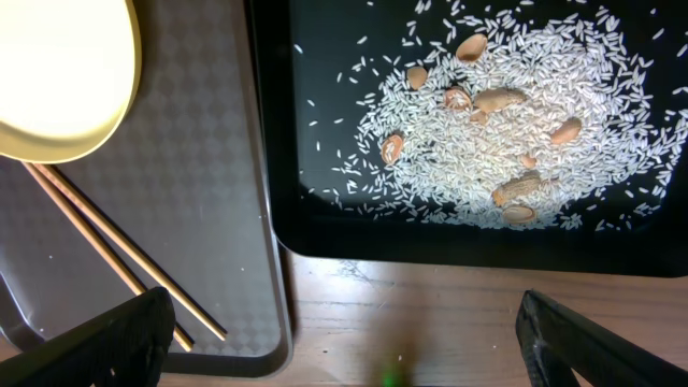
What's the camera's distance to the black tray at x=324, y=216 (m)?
Approx. 0.267 m.

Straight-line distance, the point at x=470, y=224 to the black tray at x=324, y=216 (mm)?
Approx. 108 mm.

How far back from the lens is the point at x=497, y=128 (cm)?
Approx. 22.4 cm.

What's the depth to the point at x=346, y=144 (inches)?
Approx. 9.6 in.

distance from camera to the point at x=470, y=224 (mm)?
Approx. 254 mm.

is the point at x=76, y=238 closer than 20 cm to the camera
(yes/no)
No.

